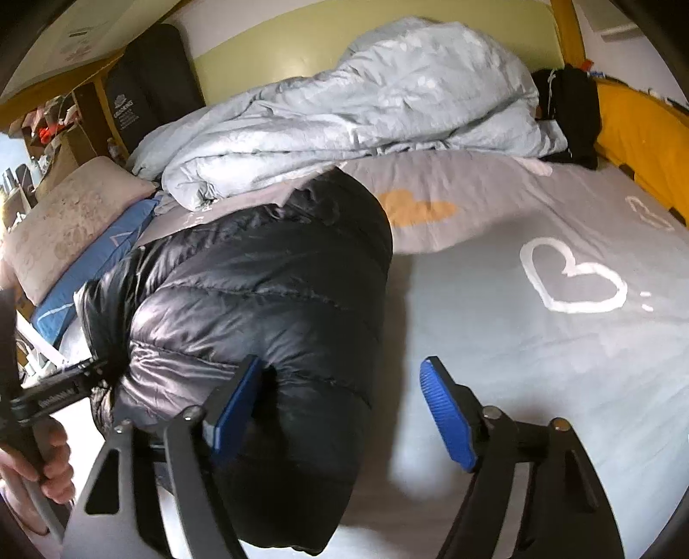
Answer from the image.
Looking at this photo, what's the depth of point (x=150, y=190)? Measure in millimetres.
753 mm, roughly.
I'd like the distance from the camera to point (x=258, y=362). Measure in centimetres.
Roughly 10.4 cm.
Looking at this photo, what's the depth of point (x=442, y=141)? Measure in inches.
Depth: 19.6 in.
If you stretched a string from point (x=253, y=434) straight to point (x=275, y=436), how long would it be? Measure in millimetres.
approx 9 mm
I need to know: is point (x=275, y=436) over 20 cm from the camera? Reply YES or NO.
NO.
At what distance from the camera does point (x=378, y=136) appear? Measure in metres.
About 0.481 m from the camera.
